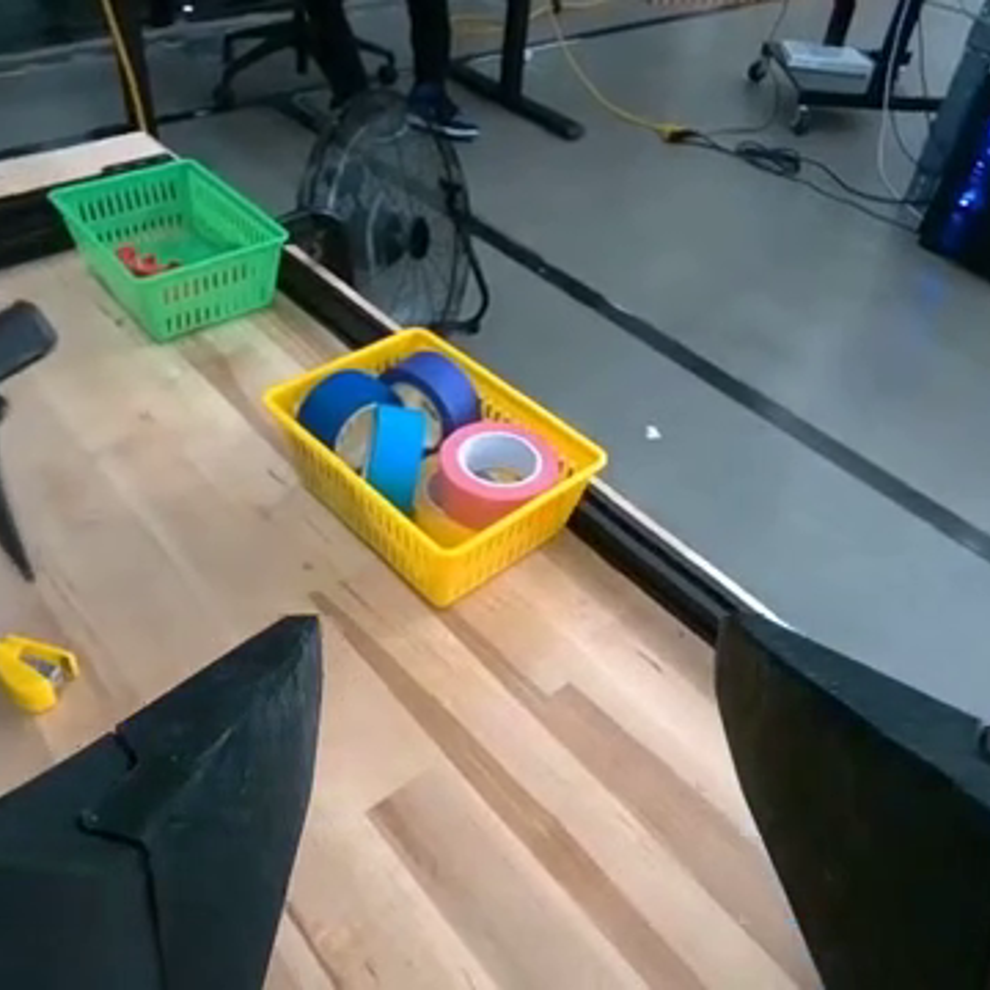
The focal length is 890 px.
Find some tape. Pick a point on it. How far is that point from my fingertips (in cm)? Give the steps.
Where the fingertips would meet: at (535, 647), depth ≈ 10.9 cm
Tape: at (496, 457), depth ≈ 45.6 cm
Ahead = object depth - fingertip depth = 45.6 - 10.9 = 34.7 cm
Right of the fingertips ≈ 1.4 cm
Down from the fingertips ≈ -3.8 cm
Straight-line distance = sqrt(ahead^2 + right^2 + down^2) = sqrt(34.7^2 + 1.4^2 + (-3.8)^2) = 34.9 cm
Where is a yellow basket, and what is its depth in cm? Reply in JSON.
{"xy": [446, 573], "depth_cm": 41.3}
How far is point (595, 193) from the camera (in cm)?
282.8
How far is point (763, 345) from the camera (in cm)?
224.4
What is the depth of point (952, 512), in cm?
182.1
